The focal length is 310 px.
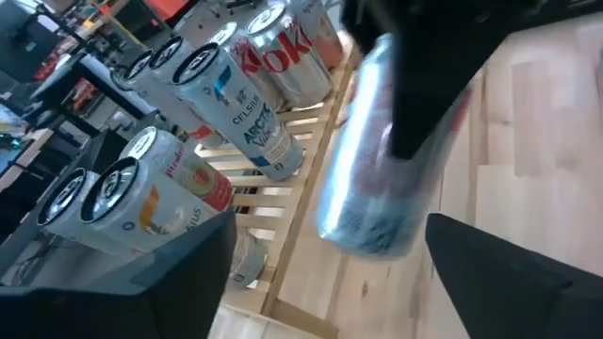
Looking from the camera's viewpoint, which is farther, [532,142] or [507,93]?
[507,93]

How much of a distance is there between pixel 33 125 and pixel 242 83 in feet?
10.04

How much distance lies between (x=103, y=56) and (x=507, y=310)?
12.446 feet

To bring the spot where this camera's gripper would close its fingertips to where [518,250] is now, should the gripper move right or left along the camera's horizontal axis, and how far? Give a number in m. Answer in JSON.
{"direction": "right", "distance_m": 0.043}

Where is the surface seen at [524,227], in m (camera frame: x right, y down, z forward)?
(0.259, 0.065, 0.356)

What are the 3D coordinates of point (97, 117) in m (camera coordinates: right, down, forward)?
(-2.898, -0.773, 4.239)

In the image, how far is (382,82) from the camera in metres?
0.16

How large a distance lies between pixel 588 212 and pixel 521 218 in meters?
0.06

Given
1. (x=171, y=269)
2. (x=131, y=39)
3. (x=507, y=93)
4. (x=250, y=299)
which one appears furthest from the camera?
(x=131, y=39)

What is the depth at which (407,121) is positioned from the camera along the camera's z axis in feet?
0.47

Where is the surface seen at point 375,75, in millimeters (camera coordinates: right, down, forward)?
(39, -53, 166)

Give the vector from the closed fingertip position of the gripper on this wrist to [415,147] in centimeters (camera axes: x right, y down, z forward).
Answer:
(4.5, -3.1, 4.0)

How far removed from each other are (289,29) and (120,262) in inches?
97.73

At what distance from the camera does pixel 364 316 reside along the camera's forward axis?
39.0 cm

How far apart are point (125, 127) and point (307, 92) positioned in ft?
11.56

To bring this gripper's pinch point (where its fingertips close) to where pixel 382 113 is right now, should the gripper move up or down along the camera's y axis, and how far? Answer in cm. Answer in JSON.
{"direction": "up", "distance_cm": 5.0}

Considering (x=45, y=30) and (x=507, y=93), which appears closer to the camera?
(x=507, y=93)

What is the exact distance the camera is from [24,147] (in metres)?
2.19

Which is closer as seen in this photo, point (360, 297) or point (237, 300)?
point (237, 300)

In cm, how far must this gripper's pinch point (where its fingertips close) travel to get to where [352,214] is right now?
6.0

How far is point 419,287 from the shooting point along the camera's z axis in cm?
37.7

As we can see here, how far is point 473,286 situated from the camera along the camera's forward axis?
8.1 cm

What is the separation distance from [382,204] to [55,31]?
363.7 centimetres

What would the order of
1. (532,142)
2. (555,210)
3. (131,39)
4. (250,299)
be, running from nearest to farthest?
(250,299) < (555,210) < (532,142) < (131,39)

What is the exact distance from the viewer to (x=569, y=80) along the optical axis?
16.85 inches

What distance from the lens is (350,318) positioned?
39.8 centimetres

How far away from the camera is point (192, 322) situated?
2.94 inches
